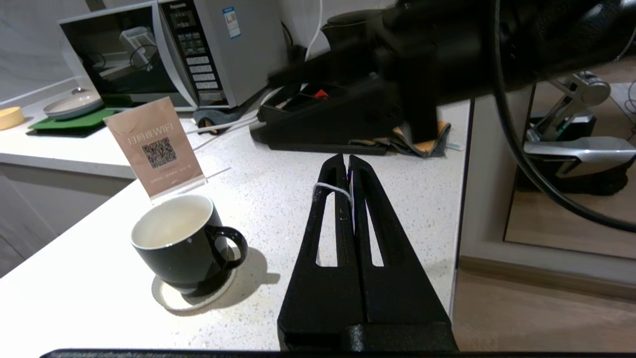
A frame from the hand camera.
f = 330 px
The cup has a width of 11.8 centimeters.
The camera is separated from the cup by 32.4 centimeters.
